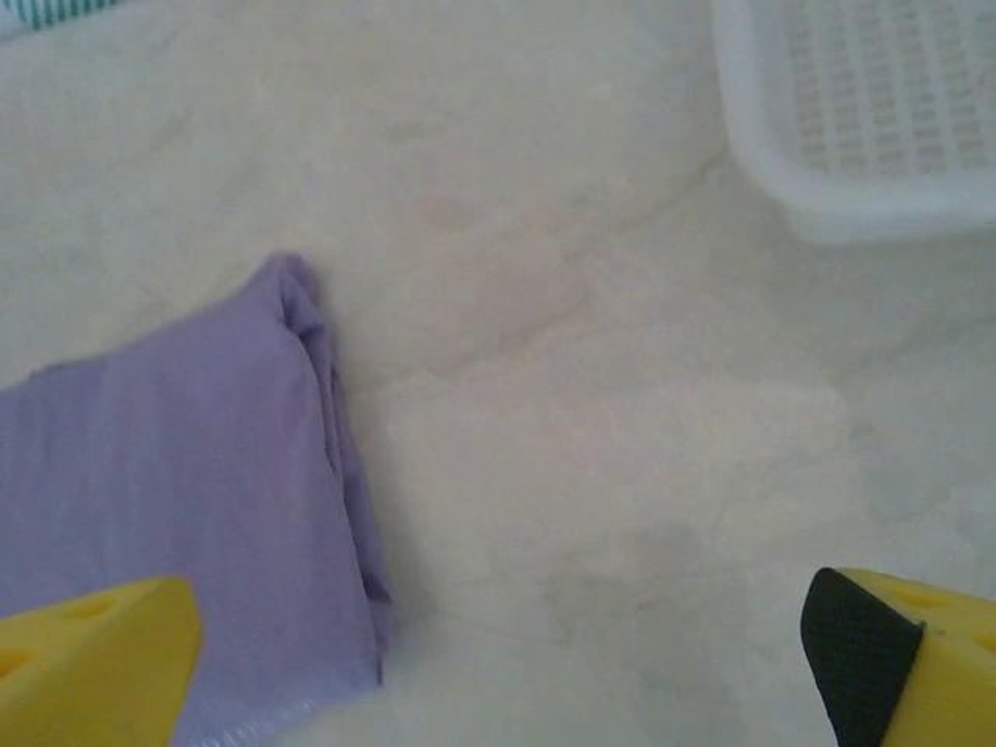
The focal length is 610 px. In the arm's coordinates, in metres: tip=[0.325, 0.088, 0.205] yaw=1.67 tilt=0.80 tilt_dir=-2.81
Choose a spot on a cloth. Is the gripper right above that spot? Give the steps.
Cloth: pixel (192, 455)
Spot straight below the gripper: (601, 583)
Error right in the image ≈ -0.200 m
Error up in the image ≈ 0.064 m
Image right, in the arm's axes = (cos(yaw), sin(yaw)) = (cos(1.67), sin(1.67)) = (-0.099, 0.995)
Image up, in the arm's axes = (-sin(yaw), cos(yaw)) = (-0.995, -0.099)
Move = error right × image right + error up × image up = -0.200 × (-0.099, 0.995) + 0.064 × (-0.995, -0.099) = (-0.044, -0.205) m
New position = tip + move = (0.325, 0.088) + (-0.044, -0.205) = (0.281, -0.117) m
Distance to move = √((-0.044)² + (-0.205)²) = 0.210 m
Lined up (within 0.02 m)? 0.210 ≥ 0.02, so no
